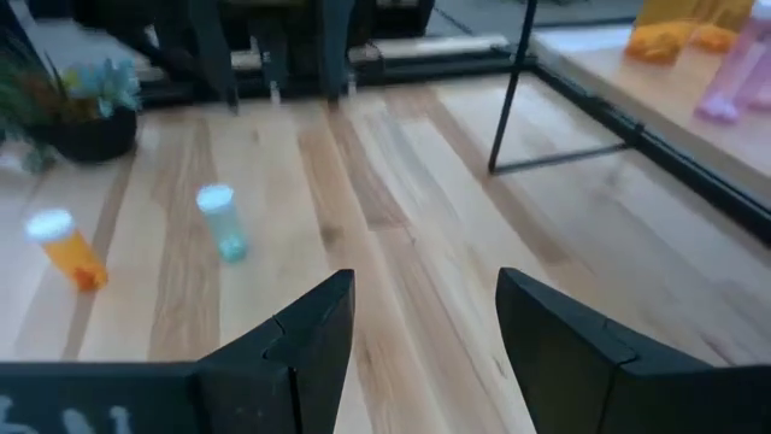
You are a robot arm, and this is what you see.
The span of the pale green bottle along its longest direction is 67 millimetres.
The width of the pale green bottle is 22 millimetres.
